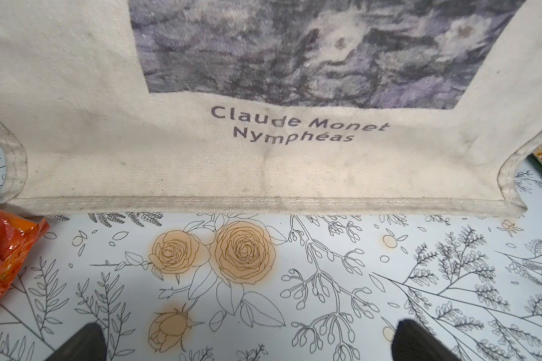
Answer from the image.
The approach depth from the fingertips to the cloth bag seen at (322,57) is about 0.08 metres.
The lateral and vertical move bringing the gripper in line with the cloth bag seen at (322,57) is 0.03 metres right and 0.07 metres up.
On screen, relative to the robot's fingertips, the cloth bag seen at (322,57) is higher.
